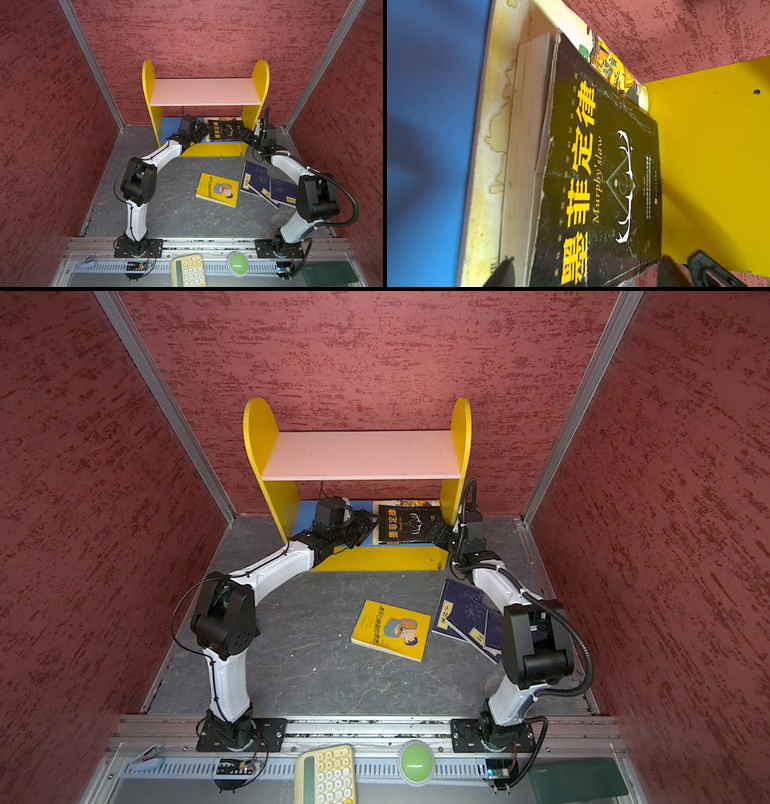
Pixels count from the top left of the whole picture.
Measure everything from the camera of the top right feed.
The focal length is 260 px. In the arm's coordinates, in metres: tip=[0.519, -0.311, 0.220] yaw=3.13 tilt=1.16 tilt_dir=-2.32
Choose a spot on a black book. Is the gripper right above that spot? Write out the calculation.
Black book: at (600, 174)
Where the gripper would land: (485, 258)
Gap right in the image ≈ 0.071 m
Gap up in the image ≈ 0.042 m
Image right, in the arm's axes = (cos(yaw), sin(yaw)) = (cos(3.13), sin(3.13)) = (-1.000, 0.012)
Image up, in the arm's axes = (-sin(yaw), cos(yaw)) = (-0.012, -1.000)
Move = gap right * image right + gap up * image up = 0.071 * (-1.000, 0.012) + 0.042 * (-0.012, -1.000) = (-0.072, -0.041) m
Goal = tip + move = (0.519, -0.311) + (-0.072, -0.041) = (0.447, -0.352) m
Distance to move = sqrt((-0.072)^2 + (-0.041)^2) = 0.083 m
Lined up (within 0.02 m)? 0.083 >= 0.02, so no
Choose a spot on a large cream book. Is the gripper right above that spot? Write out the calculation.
Large cream book: at (496, 118)
Where the gripper would land: (485, 258)
Gap right in the image ≈ -0.002 m
Gap up in the image ≈ 0.064 m
Image right, in the arm's axes = (cos(yaw), sin(yaw)) = (cos(3.13), sin(3.13)) = (-1.000, 0.012)
Image up, in the arm's axes = (-sin(yaw), cos(yaw)) = (-0.012, -1.000)
Move = gap right * image right + gap up * image up = -0.002 * (-1.000, 0.012) + 0.064 * (-0.012, -1.000) = (0.001, -0.064) m
Goal = tip + move = (0.519, -0.311) + (0.001, -0.064) = (0.520, -0.375) m
Distance to move = sqrt(0.001^2 + (-0.064)^2) = 0.064 m
Lined up (within 0.02 m)? 0.064 >= 0.02, so no
